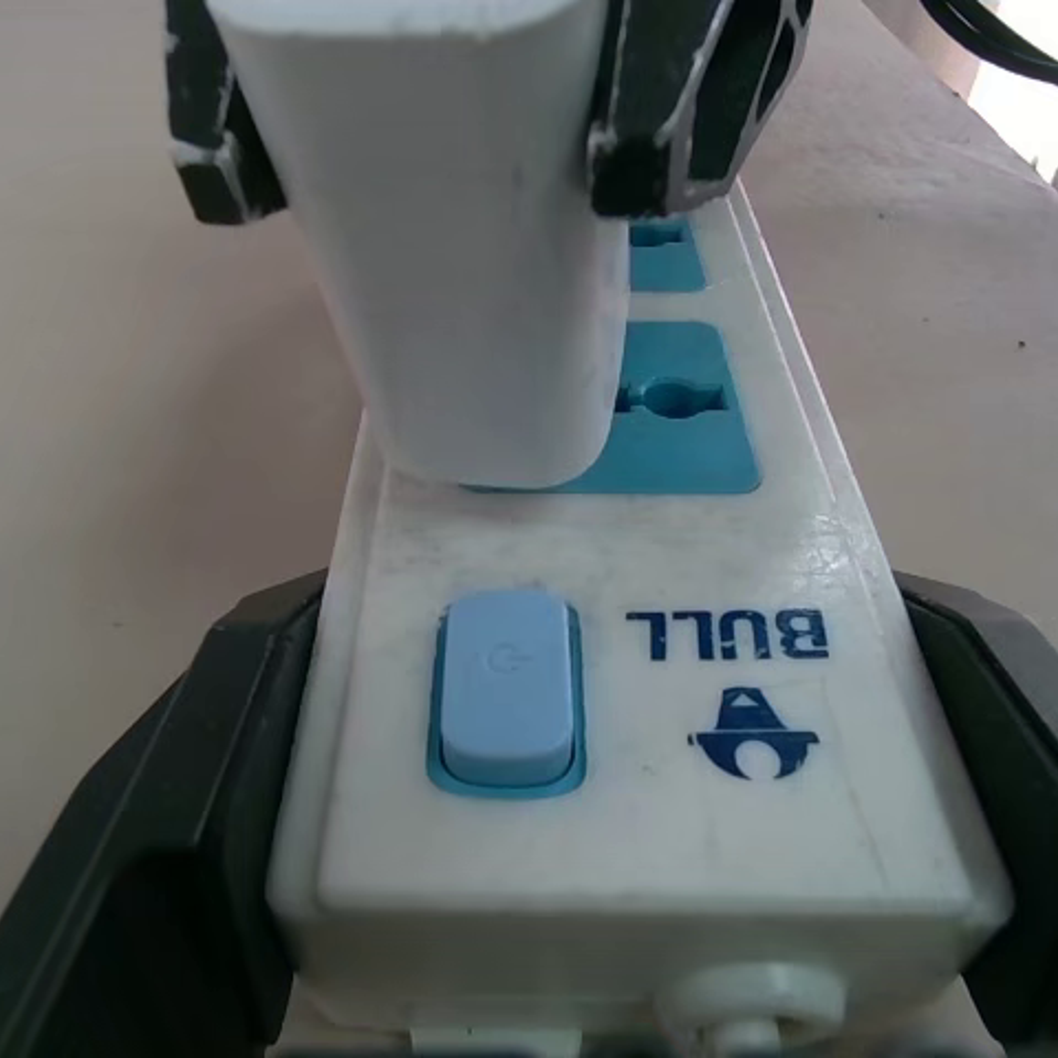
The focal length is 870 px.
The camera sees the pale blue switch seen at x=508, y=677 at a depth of 8 cm.
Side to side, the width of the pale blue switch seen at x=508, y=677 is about 1 cm.
